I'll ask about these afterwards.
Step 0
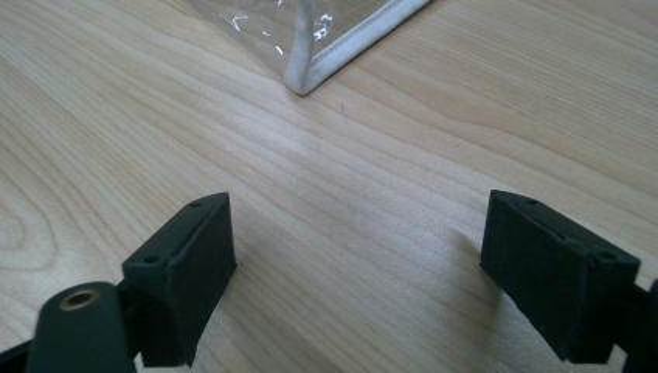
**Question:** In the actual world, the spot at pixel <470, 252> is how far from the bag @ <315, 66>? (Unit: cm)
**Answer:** I get 9.1 centimetres.

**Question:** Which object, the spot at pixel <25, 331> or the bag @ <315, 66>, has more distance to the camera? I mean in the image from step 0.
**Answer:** The bag @ <315, 66>, I'd say.

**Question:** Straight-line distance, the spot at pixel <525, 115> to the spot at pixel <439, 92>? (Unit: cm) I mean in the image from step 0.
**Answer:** About 3.4 centimetres apart.

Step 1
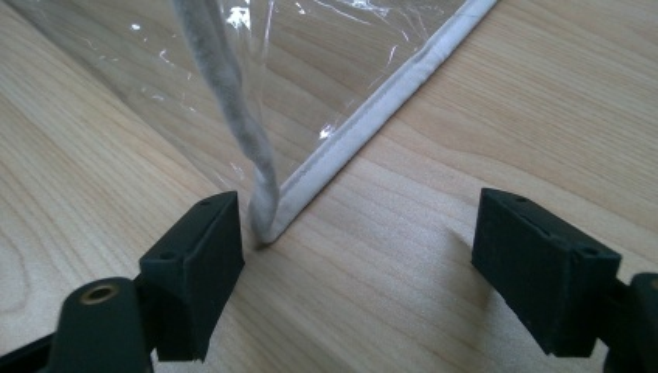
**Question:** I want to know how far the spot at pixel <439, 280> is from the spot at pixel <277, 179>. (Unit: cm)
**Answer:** It comes to 6.2 centimetres.

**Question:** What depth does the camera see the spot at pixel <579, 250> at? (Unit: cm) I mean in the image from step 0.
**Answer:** That's 6.1 centimetres.

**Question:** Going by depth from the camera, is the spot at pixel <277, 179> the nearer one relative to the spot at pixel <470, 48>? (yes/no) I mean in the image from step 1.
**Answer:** yes

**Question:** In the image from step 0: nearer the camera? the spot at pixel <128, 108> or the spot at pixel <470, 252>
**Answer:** Closer: the spot at pixel <470, 252>

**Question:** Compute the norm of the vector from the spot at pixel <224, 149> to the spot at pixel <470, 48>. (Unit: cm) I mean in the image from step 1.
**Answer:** It's about 11.7 centimetres.

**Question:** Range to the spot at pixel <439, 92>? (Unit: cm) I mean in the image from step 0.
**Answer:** Estimated at 13.6 centimetres.

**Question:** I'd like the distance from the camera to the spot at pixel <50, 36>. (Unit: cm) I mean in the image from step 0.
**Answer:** Looks like 15.1 centimetres.

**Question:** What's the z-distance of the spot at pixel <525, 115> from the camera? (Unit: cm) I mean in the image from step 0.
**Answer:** Close to 13.1 centimetres.

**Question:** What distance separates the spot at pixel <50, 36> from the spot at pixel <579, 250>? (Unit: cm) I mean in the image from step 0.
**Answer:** About 20.9 centimetres, straight-line.

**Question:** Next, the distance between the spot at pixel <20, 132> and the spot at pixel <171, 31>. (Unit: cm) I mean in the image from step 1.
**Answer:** I get 7.4 centimetres.

